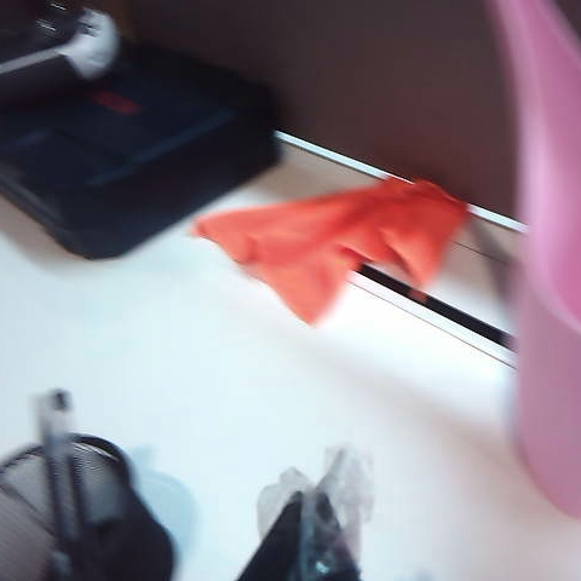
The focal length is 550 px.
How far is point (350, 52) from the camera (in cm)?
54.7
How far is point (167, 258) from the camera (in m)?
0.568
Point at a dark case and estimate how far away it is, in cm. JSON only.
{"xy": [116, 157], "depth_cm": 54.2}
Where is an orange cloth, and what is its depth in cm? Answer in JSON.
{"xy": [301, 247], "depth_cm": 54.0}
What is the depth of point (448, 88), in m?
0.497
